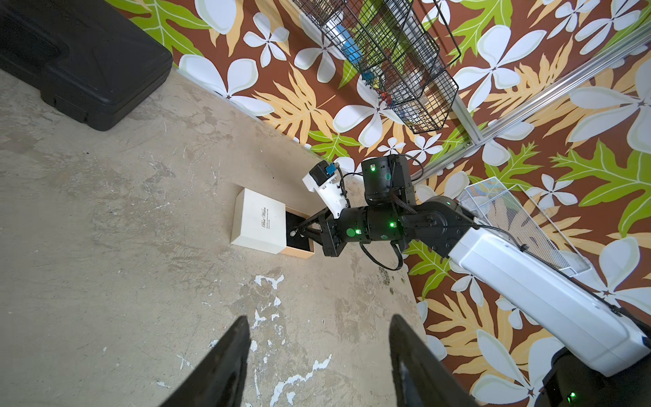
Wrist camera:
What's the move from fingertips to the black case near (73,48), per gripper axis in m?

left: 0.319; up: 0.118; forward: 0.279

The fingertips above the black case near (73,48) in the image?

no

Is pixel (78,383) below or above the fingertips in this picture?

below

